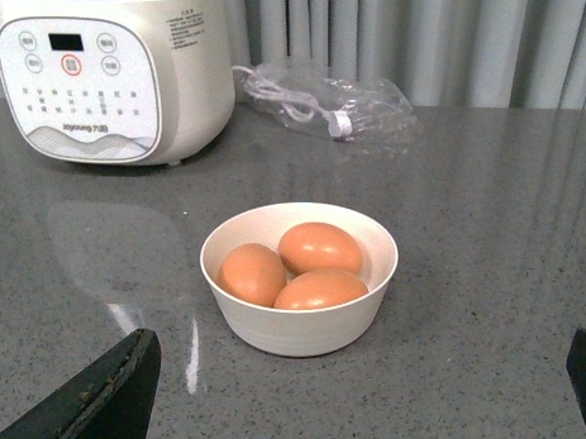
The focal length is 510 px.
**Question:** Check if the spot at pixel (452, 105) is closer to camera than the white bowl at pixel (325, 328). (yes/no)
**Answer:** No

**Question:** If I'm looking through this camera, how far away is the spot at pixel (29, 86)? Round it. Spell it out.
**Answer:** Forty-six centimetres

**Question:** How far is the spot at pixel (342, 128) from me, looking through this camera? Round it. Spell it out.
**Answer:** Fifty-eight centimetres

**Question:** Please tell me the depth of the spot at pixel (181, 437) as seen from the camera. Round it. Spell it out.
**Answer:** Twenty-four centimetres

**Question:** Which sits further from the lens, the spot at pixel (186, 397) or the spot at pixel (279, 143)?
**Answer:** The spot at pixel (279, 143)

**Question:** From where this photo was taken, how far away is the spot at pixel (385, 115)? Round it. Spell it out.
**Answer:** Fifty-eight centimetres

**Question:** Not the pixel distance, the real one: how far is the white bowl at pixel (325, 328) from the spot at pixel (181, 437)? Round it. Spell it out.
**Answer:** Nine centimetres

